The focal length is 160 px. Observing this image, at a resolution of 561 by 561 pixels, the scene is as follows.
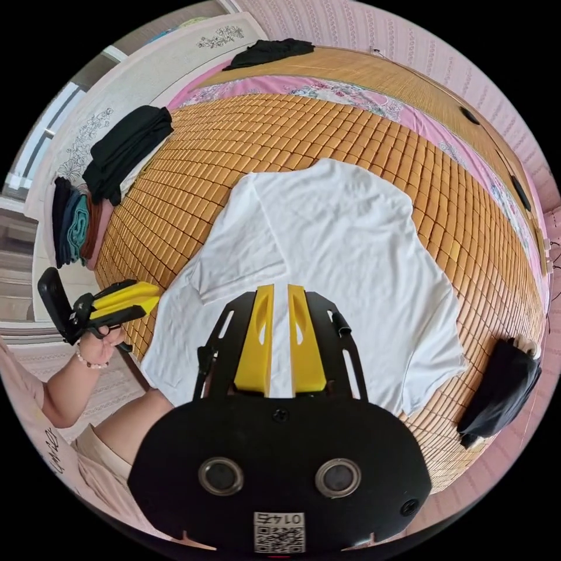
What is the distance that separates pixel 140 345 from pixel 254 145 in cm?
57.9

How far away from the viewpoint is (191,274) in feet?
0.952

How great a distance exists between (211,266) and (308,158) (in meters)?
0.286

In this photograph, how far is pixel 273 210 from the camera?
0.267 meters

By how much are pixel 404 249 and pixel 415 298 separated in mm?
84

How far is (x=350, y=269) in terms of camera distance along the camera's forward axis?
9.50 inches

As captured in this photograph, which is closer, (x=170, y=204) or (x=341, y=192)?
(x=341, y=192)

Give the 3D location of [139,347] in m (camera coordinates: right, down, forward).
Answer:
(-0.383, 0.169, 0.325)

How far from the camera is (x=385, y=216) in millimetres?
232

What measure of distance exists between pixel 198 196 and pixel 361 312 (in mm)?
400

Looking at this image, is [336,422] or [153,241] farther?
[153,241]

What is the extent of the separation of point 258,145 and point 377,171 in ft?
0.876

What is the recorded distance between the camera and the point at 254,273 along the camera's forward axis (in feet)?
0.878

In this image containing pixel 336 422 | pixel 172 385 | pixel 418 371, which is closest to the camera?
pixel 336 422

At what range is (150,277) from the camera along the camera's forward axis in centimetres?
32.2

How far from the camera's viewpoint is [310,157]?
0.268 meters

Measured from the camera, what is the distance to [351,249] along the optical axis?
0.793ft

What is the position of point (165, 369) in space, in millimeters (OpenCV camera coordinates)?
(-278, 201, 305)

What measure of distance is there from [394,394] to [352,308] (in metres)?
0.184

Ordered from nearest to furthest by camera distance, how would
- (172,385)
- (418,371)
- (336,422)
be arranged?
(336,422), (418,371), (172,385)

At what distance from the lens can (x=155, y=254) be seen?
1.058 feet

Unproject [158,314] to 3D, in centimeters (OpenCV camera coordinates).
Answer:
(-27.4, 6.4, 30.3)
